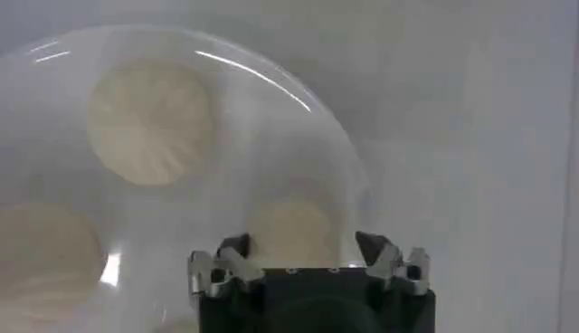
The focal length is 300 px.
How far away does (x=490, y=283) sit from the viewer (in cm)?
29.0

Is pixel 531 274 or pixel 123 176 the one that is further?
pixel 531 274

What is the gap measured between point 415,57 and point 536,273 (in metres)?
0.259

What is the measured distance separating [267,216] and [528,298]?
29.4 cm

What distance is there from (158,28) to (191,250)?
0.152 metres

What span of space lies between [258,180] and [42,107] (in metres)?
0.144

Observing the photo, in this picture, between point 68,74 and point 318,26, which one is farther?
point 318,26

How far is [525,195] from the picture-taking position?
0.304 meters

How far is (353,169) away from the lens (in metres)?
0.230

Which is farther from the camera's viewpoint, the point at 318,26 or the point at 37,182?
the point at 318,26

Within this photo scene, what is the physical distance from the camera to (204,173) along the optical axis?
0.216m

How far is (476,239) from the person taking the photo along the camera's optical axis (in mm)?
286

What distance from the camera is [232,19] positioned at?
228 mm

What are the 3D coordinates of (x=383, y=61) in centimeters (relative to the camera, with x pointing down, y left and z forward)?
(-9.7, -8.2, 26.2)

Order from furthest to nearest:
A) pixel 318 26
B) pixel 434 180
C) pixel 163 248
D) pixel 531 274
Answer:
pixel 531 274, pixel 434 180, pixel 318 26, pixel 163 248

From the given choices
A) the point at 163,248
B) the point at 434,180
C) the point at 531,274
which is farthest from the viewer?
the point at 531,274

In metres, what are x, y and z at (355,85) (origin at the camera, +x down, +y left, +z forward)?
(-0.074, -0.056, 0.255)

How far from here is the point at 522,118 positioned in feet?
0.999

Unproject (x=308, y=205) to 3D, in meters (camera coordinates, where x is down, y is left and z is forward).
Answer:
(0.027, -0.013, 0.227)

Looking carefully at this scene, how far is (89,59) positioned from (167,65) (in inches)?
1.81

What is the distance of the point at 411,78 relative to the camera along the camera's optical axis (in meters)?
0.270

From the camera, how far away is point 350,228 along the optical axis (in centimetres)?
23.4

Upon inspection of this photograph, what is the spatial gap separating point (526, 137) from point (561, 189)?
0.242ft
